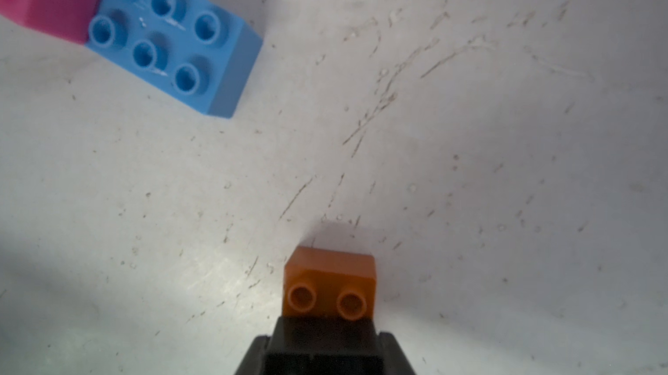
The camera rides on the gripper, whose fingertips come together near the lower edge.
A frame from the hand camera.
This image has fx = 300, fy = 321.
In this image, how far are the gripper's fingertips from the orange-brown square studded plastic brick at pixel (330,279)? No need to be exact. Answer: 2 cm
